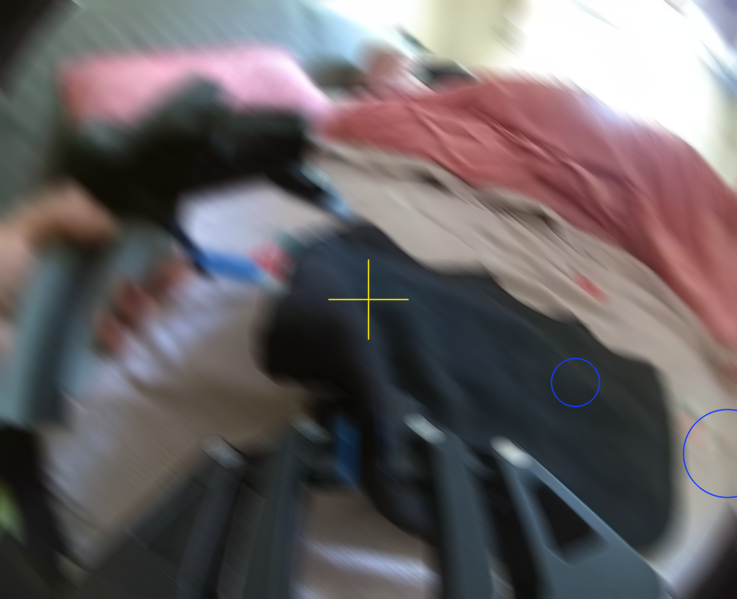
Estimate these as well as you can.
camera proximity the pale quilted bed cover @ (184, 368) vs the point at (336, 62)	pale quilted bed cover @ (184, 368)
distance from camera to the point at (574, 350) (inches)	8.1
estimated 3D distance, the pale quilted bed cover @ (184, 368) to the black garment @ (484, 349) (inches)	8.0
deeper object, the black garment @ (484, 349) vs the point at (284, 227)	point at (284, 227)
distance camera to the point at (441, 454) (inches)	2.5
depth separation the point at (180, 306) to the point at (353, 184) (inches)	8.7
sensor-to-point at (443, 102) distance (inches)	21.6
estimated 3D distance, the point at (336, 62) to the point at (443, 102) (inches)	23.2
